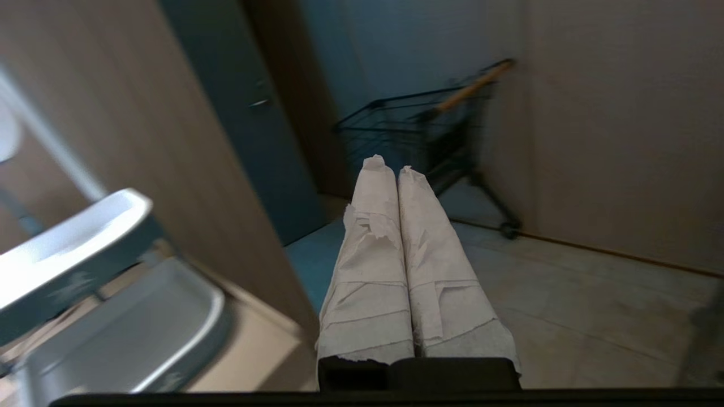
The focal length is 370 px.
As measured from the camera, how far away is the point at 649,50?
105.1 centimetres

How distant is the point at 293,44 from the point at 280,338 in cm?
179.2

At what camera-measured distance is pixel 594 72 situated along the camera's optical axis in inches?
46.54

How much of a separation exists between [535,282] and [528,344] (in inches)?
11.84

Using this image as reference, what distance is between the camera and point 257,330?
2.295 feet

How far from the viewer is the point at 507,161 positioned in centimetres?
156.0

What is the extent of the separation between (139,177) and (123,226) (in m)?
0.458

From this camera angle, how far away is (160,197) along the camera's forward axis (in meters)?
1.087

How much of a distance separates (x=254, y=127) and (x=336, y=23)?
2.234 feet

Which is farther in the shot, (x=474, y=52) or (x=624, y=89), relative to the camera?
(x=474, y=52)

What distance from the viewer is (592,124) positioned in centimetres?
126.5

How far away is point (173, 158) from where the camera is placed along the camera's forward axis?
110.2 centimetres

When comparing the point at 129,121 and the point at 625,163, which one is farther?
the point at 625,163

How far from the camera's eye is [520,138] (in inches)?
58.06

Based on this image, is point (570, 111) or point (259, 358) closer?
point (259, 358)

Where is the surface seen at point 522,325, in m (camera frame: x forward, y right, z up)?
(1.428, 0.621, -0.472)

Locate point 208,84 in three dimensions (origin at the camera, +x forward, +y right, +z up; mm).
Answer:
(1747, -741, 575)

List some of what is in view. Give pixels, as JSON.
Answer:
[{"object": "wire cart", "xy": [430, 129]}]
